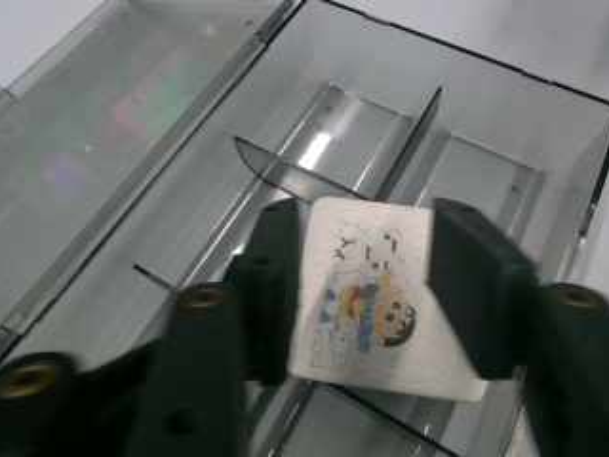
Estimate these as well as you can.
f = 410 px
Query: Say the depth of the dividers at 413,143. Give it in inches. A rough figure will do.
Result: approximately 6 in
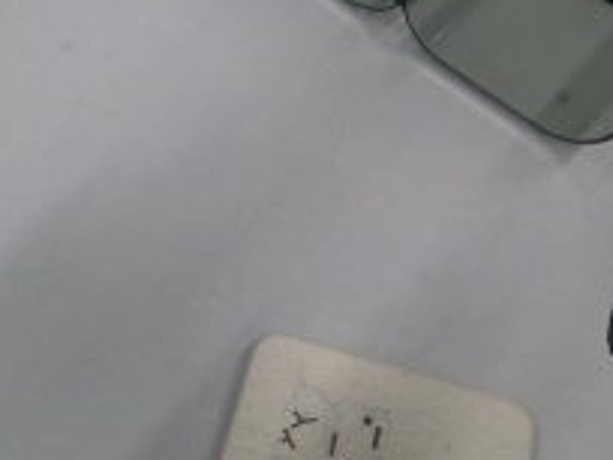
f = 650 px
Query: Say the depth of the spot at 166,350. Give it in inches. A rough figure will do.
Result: approximately 6 in
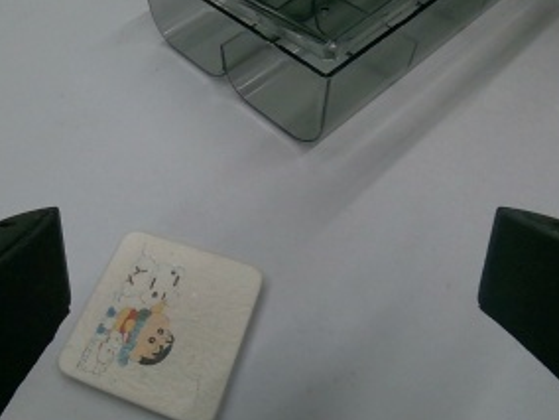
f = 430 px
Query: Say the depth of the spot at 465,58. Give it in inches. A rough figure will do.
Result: approximately 9 in
